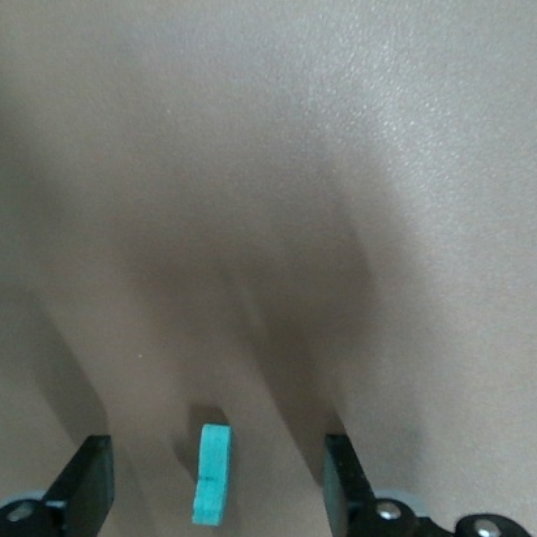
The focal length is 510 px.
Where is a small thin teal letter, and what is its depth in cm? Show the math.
Position in the image: (213, 473)
Edge pixels: (207, 526), (218, 424)
Size in pixels = √((218 − 207)² + (526 − 424)²) = 103 px
Real size ≈ 2.9 cm
Distance = focal length × real size / size in pixels = 510 × 2.9 / 103 = 14.4 cm
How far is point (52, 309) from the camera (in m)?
0.15
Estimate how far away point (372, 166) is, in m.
0.13
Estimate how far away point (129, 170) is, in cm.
13.9
